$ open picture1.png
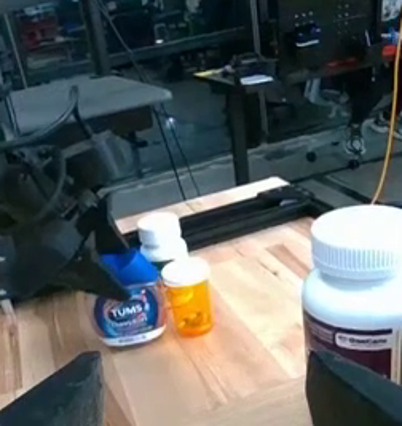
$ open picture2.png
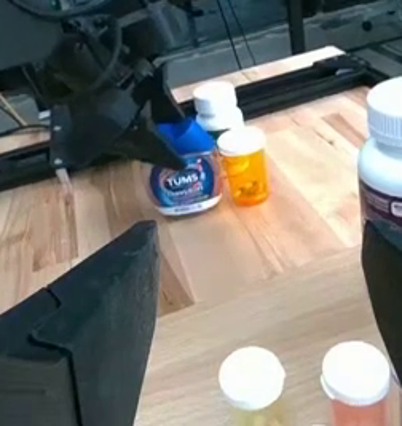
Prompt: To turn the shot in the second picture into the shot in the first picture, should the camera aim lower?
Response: no

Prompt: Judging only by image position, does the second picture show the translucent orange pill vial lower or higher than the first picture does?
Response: higher

